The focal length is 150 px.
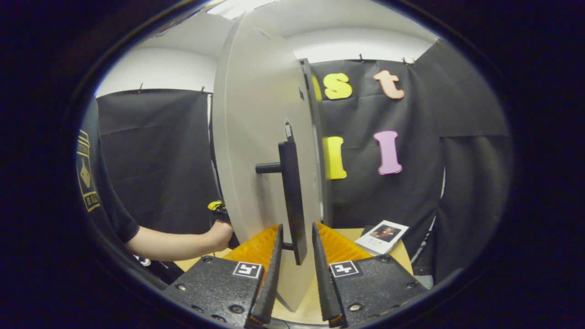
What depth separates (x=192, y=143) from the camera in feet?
3.045

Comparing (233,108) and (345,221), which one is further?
(345,221)

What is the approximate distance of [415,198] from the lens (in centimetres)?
69.8

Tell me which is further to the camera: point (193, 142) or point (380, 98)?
point (193, 142)

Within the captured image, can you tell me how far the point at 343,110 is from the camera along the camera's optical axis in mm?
813

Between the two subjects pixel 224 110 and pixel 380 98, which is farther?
pixel 380 98

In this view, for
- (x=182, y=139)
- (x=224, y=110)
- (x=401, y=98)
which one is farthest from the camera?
(x=182, y=139)

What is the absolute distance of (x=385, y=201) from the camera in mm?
786

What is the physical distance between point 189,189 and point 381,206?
1271mm

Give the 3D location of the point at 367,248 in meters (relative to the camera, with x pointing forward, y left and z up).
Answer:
(0.513, -0.341, -0.342)

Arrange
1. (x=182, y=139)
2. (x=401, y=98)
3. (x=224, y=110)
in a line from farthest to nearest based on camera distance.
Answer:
1. (x=182, y=139)
2. (x=401, y=98)
3. (x=224, y=110)

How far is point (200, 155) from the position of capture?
39.12 inches

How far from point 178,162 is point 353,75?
1362mm

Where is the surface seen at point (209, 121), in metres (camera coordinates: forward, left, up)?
(1.132, 0.707, 0.579)

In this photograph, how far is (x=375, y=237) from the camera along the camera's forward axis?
0.560 metres

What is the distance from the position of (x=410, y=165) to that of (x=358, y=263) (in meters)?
0.948

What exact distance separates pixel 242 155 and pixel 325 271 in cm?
11.5

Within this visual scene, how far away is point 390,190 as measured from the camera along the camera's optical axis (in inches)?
30.07

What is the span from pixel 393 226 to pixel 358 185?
1.170 ft

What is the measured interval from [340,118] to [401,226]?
0.786 m

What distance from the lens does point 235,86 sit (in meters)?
0.107

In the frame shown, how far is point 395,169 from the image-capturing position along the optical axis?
0.732 m

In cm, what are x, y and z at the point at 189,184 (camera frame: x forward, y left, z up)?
(87.9, 68.0, -4.9)
